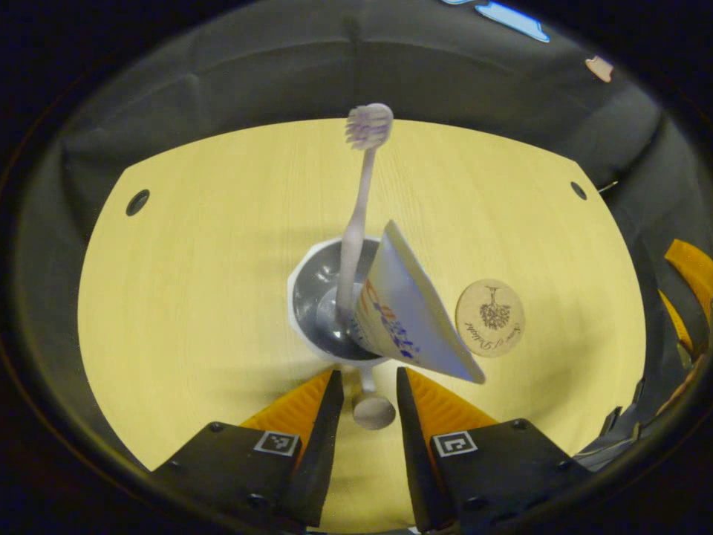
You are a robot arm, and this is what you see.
quick check: the desktop @ [187, 245] or the point at [492, 158] closer to cam? Answer: desktop @ [187, 245]
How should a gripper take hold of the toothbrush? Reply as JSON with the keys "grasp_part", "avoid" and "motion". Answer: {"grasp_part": "the exposed handle below the head", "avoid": "the bristles and the white item beside it", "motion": "close gently, then lift it out along its length"}
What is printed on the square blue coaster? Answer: It's round and tan, with a tree and some lettering.
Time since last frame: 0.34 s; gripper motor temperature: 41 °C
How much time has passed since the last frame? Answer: It has been 0.34 s since the last frame.
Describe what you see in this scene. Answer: A gripper with black and orange fingers reaches over a pale wood-grain tabletop with dark material around it. Near the middle is a light-rimmed container with a grey interior, holding a toothbrush and a white printed item that looks like a tube. A round, flat, tan disc lies to the right.
